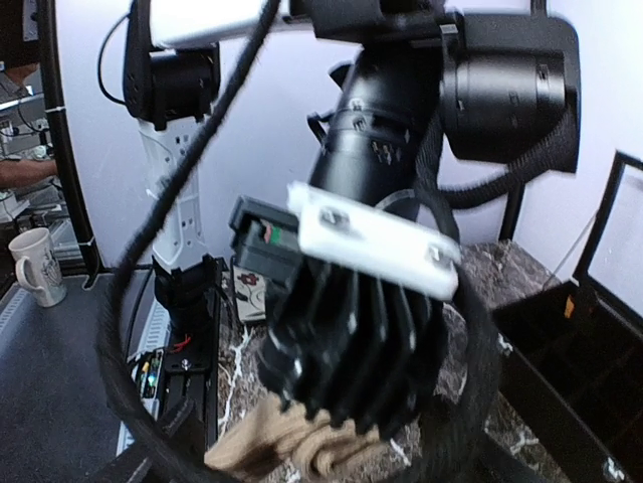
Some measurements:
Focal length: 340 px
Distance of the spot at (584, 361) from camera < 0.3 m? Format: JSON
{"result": false}
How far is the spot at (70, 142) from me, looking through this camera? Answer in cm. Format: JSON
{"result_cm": 52.9}
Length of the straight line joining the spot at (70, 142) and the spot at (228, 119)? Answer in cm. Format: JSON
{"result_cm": 31.7}
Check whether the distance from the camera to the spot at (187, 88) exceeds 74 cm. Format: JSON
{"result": false}
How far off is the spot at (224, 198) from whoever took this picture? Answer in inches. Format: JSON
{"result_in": 25.9}
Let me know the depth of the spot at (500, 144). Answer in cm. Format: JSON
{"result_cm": 12.3}
